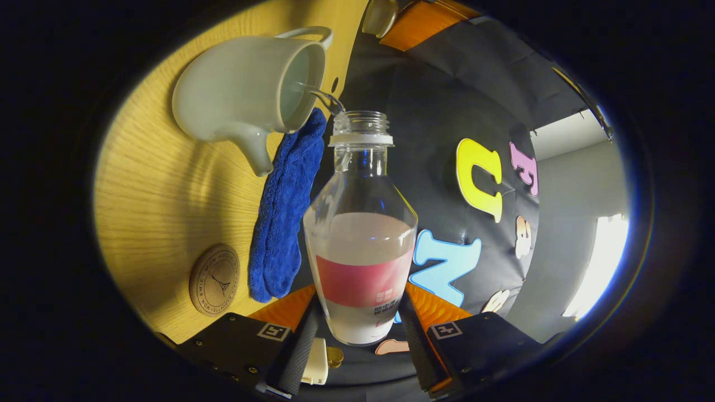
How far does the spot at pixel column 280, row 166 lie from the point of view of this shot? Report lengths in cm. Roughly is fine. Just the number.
21
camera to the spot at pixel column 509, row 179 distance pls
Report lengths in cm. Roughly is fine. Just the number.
61
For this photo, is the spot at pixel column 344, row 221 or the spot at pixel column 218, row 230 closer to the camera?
spot at pixel column 344, row 221
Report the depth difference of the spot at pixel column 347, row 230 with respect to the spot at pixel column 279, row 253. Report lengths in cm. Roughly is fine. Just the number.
-16
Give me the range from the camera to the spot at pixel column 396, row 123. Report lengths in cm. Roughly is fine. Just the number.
53
